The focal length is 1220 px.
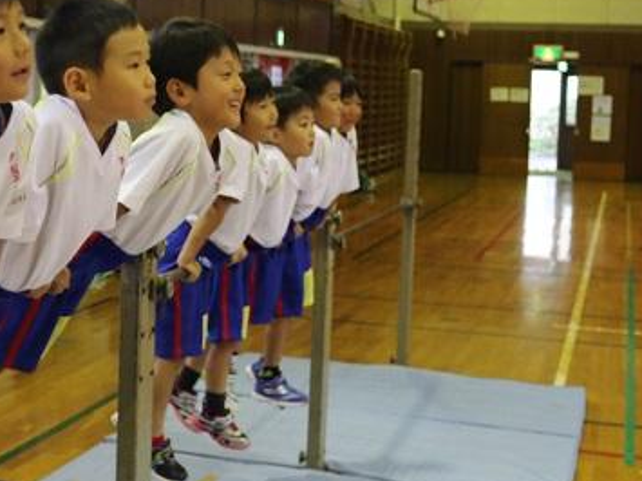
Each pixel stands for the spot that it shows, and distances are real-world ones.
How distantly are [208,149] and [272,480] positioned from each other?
1.52m

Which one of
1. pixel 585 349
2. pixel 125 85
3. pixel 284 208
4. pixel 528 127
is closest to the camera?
pixel 125 85

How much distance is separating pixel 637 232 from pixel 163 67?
11.1 m

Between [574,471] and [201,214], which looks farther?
[574,471]

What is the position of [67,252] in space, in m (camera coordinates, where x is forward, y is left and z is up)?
(2.82, 0.59, -0.03)

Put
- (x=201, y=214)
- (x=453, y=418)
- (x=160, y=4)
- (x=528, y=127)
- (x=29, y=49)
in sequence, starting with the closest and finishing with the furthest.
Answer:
(x=29, y=49)
(x=201, y=214)
(x=453, y=418)
(x=160, y=4)
(x=528, y=127)

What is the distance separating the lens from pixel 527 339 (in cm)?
788

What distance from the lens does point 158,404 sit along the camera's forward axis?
4375mm

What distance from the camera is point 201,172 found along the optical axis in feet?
11.4

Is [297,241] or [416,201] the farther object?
[416,201]

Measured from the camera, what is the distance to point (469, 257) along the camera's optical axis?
11.5 metres

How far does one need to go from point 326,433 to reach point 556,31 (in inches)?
683

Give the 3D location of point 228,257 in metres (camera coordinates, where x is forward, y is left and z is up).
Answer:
(4.28, 0.32, -0.06)

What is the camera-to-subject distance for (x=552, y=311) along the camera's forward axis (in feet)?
29.2

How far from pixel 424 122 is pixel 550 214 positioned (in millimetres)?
6472

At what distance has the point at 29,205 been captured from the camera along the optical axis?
2.62m

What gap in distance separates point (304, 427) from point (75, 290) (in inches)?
95.9

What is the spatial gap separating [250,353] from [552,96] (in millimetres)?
16458

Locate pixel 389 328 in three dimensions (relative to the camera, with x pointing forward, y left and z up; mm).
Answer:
(8001, -430, -560)

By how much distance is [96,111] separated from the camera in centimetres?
291

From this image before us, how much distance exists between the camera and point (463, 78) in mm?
22205

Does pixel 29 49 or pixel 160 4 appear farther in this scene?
pixel 160 4

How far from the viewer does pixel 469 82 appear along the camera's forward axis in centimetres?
2221
